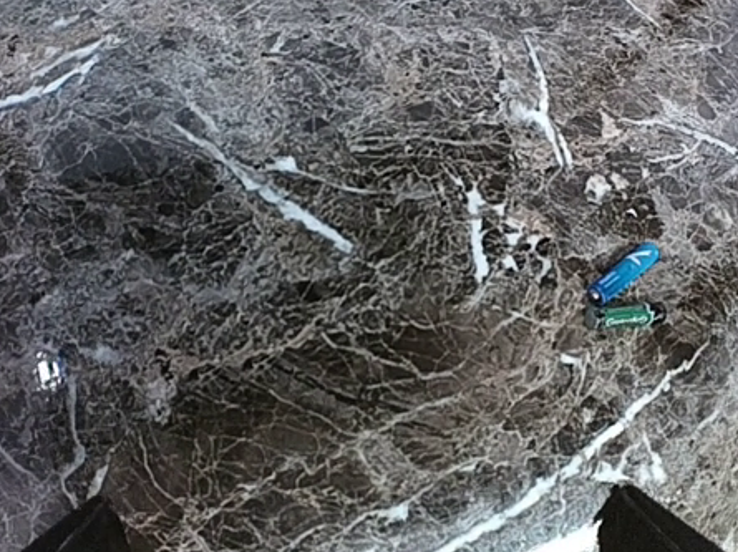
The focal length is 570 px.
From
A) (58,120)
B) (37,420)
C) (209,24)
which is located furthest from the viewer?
(209,24)

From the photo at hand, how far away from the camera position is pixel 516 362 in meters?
0.224

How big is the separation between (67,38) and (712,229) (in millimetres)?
328

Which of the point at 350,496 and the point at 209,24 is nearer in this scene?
the point at 350,496

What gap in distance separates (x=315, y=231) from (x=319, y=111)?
0.166 feet

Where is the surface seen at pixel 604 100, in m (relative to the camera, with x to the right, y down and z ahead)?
(0.121, -0.088, 0.264)

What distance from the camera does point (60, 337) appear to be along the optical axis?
0.602 ft

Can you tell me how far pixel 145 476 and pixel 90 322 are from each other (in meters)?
0.058

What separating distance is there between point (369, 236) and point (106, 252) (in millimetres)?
99

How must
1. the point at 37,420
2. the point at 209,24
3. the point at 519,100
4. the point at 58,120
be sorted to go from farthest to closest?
the point at 519,100
the point at 209,24
the point at 58,120
the point at 37,420

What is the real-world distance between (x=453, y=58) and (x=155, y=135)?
0.136 metres

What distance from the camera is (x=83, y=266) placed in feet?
0.624

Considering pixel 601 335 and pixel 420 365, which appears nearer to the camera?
pixel 420 365

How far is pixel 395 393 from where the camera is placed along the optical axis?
8.25 inches

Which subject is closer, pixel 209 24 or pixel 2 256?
pixel 2 256

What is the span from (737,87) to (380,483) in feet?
1.046

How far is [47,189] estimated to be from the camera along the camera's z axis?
0.191 m

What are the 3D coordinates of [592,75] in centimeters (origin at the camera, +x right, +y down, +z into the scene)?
(11.7, -10.2, 26.6)

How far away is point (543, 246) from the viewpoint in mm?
237

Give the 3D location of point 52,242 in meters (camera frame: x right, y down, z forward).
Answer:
(-0.117, -0.011, 0.188)

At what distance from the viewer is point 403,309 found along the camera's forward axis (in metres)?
0.217

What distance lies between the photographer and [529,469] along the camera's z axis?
0.710 ft

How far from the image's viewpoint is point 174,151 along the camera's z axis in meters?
0.207
